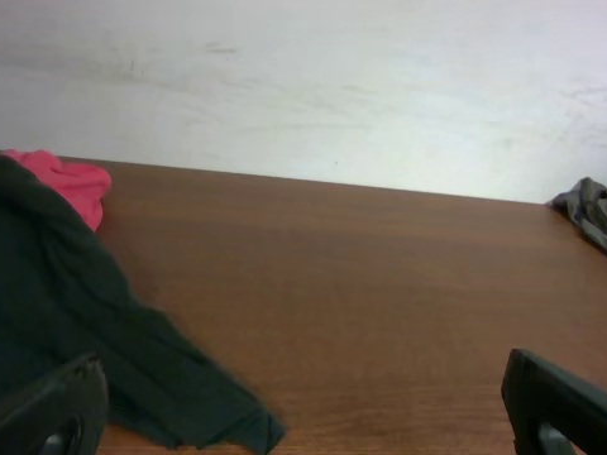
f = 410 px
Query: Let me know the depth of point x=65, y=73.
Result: 528 mm
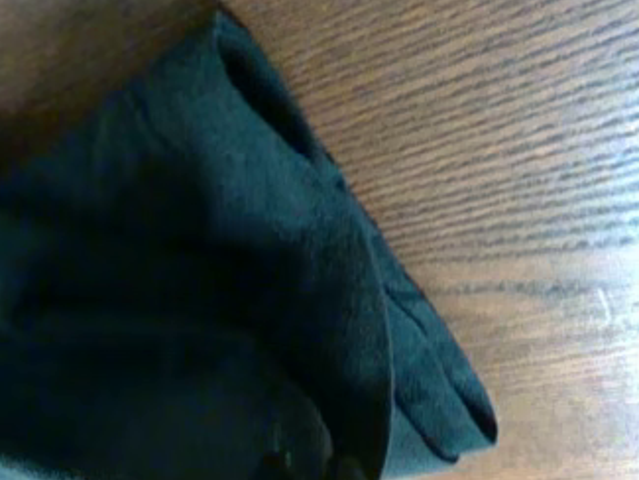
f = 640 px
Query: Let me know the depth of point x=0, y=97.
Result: 160 mm
